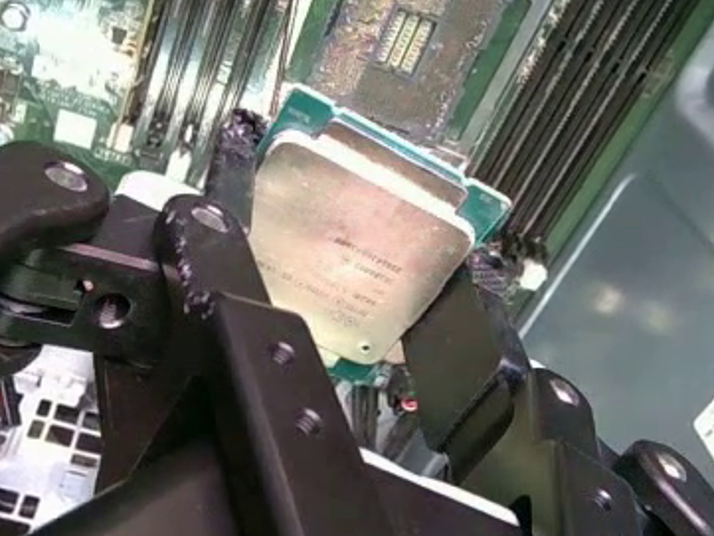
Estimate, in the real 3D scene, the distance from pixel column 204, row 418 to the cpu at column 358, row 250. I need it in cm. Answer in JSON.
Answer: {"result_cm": 6.2}
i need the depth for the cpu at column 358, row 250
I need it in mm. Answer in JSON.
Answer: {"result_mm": 144}
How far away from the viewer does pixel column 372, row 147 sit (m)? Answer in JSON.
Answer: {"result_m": 0.143}
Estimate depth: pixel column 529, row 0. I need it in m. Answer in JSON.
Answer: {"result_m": 0.254}
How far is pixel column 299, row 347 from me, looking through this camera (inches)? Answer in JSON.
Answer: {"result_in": 3.5}
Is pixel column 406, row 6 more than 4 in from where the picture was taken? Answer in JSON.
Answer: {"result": true}
